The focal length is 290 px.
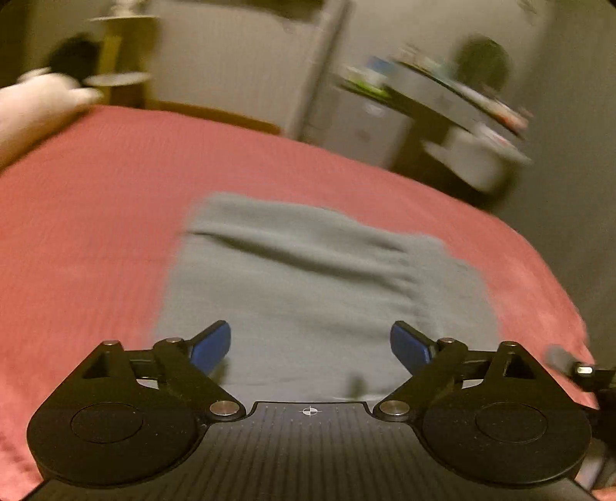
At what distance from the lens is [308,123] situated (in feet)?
5.115

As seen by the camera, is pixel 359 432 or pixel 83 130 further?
pixel 83 130

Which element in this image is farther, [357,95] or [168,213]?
[357,95]

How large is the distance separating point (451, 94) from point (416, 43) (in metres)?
0.449

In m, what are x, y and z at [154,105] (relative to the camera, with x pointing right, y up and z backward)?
(-1.072, 1.008, -1.566)

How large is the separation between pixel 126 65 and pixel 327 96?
53.42 inches

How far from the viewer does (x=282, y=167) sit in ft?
1.607

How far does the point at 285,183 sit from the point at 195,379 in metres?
0.409

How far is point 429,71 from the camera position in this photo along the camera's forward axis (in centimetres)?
138.7

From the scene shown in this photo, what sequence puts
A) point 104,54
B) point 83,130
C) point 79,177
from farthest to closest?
point 104,54 > point 83,130 > point 79,177

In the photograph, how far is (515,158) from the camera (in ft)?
3.700

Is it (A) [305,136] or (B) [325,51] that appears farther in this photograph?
(A) [305,136]

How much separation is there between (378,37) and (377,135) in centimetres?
66.4

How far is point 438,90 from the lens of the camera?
1228 mm

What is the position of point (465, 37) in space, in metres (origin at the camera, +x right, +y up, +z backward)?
(0.967, 1.359, -1.231)

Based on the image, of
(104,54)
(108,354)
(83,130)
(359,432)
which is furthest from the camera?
(104,54)

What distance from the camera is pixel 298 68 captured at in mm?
1539

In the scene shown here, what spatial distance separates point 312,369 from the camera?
0.225 m

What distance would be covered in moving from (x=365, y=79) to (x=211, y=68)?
3.165ft

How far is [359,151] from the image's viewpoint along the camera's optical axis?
1482 mm

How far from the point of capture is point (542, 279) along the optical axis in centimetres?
55.3

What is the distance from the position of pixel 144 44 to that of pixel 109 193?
5.715 ft

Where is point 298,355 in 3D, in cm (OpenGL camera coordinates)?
(-1.1, -8.5, -23.2)
